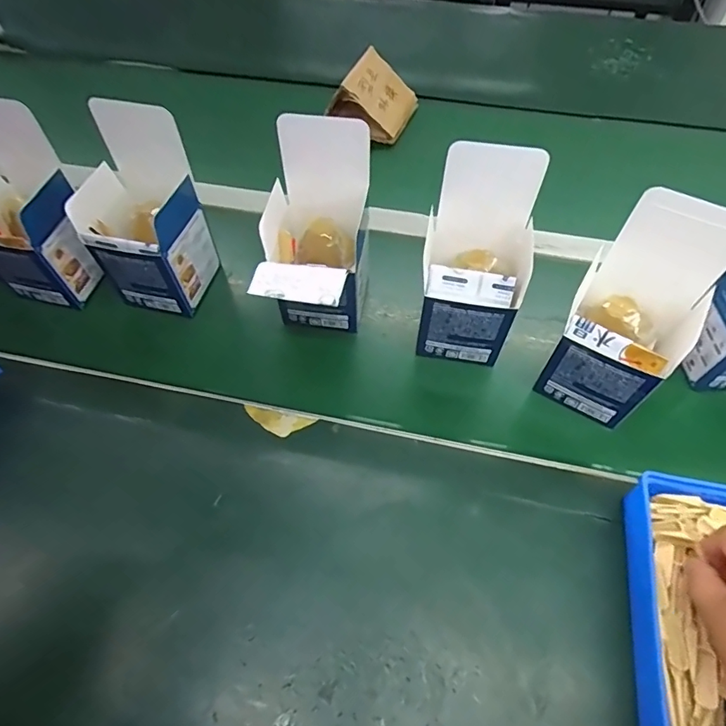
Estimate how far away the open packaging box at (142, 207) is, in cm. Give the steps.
Edge pixels: (97, 97), (165, 311)
Real size ≈ 21.9 cm
Size in the image = √((165 - 97)² + (311 - 97)²) = 225 px
Focal length ≈ 480 px
Distance from the camera = focal length × real size / size in the image = 480 × 21.9 / 225 = 46.7 cm
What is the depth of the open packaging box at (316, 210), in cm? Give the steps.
Edge pixels: (333, 116), (304, 326)
Real size ≈ 19.4 cm
Size in the image = √((333 - 304)² + (326 - 116)²) = 212 px
Distance from the camera = focal length × real size / size in the image = 480 × 19.4 / 212 = 43.9 cm
